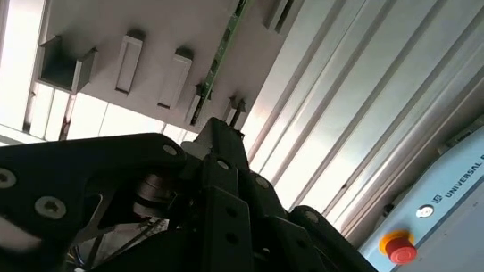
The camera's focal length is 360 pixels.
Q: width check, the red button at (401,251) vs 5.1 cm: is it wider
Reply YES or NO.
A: NO
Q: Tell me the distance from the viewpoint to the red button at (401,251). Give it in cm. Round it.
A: It's about 38 cm away.
